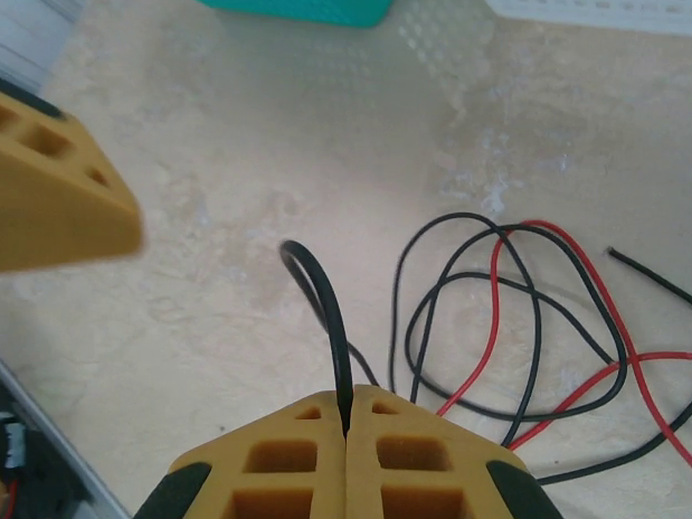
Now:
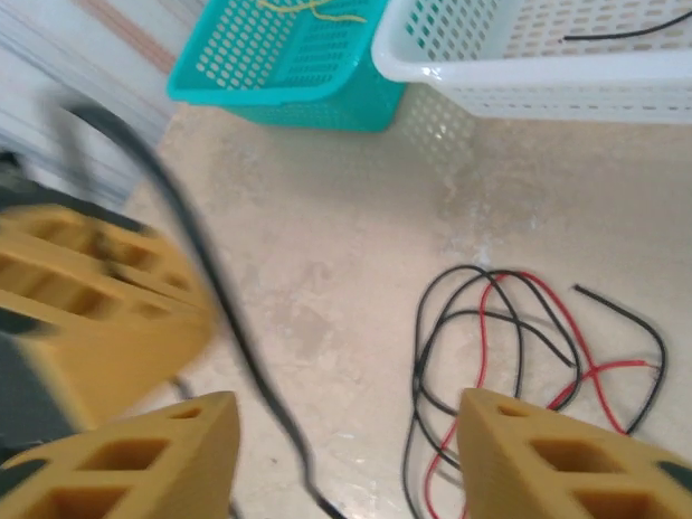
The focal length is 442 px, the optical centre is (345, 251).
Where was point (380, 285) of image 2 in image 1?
[361, 227]
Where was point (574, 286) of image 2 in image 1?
[608, 250]
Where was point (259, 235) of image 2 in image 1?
[208, 152]
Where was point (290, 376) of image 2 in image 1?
[243, 330]
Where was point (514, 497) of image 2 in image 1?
on the gripper
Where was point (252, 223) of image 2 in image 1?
[198, 136]
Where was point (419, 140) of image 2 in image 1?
[421, 43]
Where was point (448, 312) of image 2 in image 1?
[446, 273]
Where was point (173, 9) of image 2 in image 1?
out of view
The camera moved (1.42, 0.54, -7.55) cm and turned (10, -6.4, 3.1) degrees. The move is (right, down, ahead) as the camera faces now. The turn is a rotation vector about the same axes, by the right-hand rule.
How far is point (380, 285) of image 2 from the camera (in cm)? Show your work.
In image 1: (361, 227)
Lens distortion: small
Without the rotation = (361, 227) rotated by (-10, 6.4, -3.1) degrees = (412, 302)
Shift in x = 412 − 380 = 32 px
Pixels from centre = 412 − 345 = 67 px
Depth = (focal length × move right − pixels from centre × move ahead) / shift = (442 × 1.42 − 67 × (-7.55)) / 32 = (627.64 − (-505.85)) / 32 = 1133.49 / 32 = 35.4 cm
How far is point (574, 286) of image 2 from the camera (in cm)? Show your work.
In image 1: (608, 250)
Lens distortion: small
Without the rotation = (608, 250) rotated by (-10, 6.4, -3.1) degrees = (686, 314)
Shift in x = 686 − 574 = 112 px
Pixels from centre = 686 − 345 = 341 px
Depth = (focal length × move right − pixels from centre × move ahead) / shift = (442 × 1.42 − 341 × (-7.55)) / 112 = (627.64 − (-2574.55)) / 112 = 3202.19 / 112 = 28.6 cm
